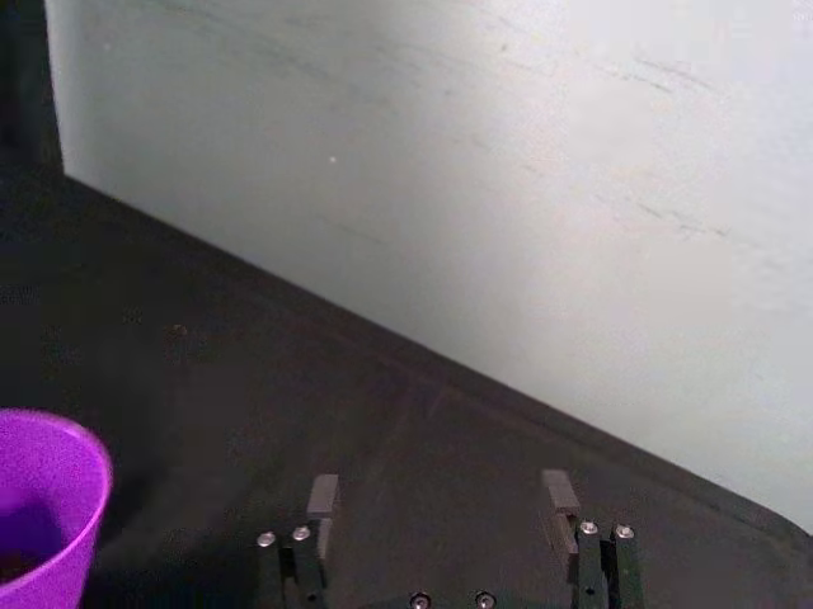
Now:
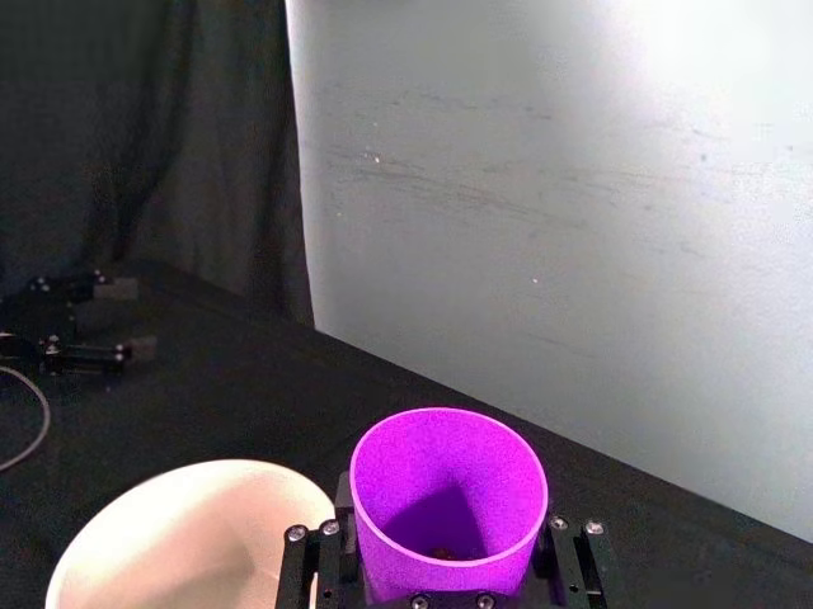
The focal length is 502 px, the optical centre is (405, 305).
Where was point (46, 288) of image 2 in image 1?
out of view
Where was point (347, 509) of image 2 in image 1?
on the gripper
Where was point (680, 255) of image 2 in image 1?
[471, 148]
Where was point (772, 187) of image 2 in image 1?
[557, 89]
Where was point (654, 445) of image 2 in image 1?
[427, 337]
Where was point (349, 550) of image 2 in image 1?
on the gripper
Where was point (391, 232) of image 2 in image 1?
[173, 81]
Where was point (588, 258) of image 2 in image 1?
[387, 140]
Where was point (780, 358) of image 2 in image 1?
[539, 257]
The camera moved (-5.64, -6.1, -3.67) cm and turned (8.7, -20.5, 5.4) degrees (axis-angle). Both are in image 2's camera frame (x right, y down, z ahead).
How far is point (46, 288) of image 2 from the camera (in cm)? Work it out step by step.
Same point in image 1: out of view, so can't triangulate
Depth ≈ 39.9 cm
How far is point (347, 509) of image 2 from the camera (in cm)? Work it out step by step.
Same point in image 1: it moves with the camera, so can't triangulate
Depth ≈ 14.3 cm
